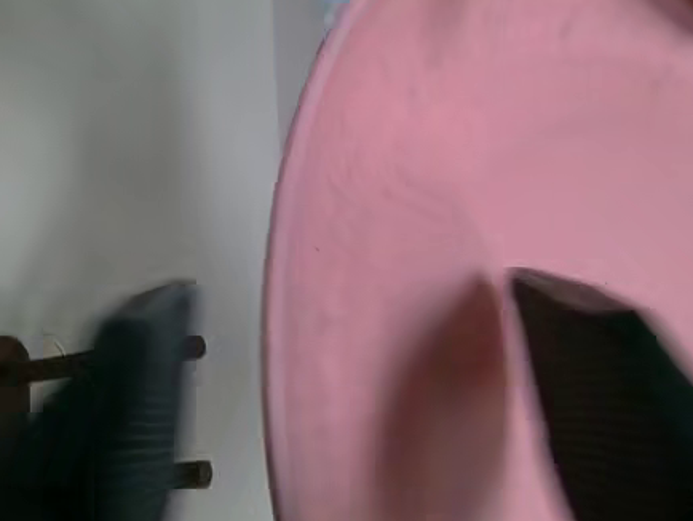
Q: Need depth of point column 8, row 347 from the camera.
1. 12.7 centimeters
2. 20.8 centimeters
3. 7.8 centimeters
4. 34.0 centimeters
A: 2
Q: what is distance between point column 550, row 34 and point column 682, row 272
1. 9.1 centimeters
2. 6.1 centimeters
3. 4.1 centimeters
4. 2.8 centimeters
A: 2
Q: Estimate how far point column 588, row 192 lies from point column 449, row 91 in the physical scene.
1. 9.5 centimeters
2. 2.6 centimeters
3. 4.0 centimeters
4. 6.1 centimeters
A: 3
